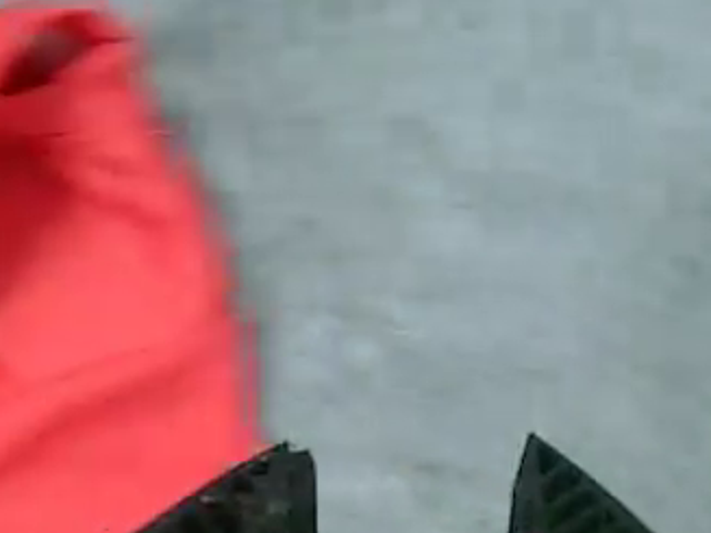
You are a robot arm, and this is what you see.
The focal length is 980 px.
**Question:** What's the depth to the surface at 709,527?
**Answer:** Estimated at 29.3 cm.

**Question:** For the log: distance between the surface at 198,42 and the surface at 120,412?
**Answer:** Straight line: 9.8 cm.

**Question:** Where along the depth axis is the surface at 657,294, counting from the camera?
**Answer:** I'd estimate 28.4 cm.

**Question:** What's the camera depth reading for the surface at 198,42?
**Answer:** That's 25.5 cm.

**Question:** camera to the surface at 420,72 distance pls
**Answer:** Looks like 26.7 cm.

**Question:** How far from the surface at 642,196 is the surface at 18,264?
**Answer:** About 16.9 cm apart.

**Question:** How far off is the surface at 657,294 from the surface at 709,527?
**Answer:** approx 7.4 cm

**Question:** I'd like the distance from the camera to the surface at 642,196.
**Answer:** Somewhere near 28.0 cm.

